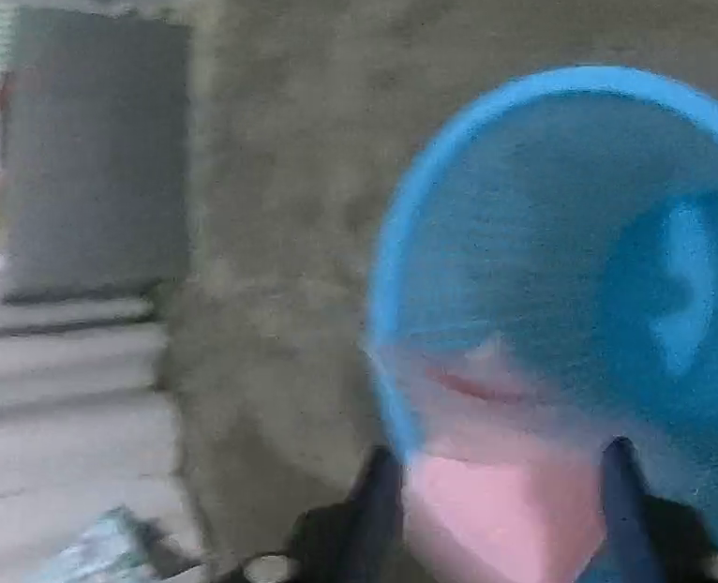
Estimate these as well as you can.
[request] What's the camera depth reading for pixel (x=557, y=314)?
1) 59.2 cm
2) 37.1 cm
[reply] 2
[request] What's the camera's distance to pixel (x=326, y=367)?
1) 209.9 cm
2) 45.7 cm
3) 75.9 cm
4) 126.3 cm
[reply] 3
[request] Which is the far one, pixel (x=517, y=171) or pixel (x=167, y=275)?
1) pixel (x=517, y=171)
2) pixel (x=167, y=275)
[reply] 2
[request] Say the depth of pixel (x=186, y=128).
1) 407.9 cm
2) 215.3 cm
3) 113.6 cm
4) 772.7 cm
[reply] 3
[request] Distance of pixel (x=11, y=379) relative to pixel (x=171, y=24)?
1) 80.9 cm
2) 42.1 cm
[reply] 1
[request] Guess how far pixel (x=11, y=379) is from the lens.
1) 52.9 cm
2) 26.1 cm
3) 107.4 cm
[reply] 3
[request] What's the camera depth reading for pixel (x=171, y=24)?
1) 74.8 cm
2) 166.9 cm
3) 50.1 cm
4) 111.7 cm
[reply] 4
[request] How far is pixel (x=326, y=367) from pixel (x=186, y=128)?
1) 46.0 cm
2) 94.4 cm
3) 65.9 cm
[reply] 3
